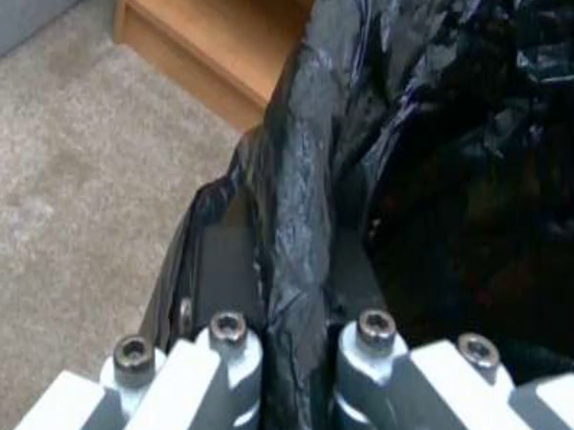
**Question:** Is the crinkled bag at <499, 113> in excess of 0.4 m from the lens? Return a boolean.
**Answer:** False

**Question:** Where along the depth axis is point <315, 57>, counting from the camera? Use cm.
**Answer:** ~12.8 cm.

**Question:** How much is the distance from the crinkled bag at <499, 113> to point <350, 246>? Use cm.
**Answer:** ~9.0 cm.

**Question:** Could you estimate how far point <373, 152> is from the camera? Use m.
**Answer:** ~0.148 m.

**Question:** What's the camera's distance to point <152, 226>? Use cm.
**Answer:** ~54.2 cm.

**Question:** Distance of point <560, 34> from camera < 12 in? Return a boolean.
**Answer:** True

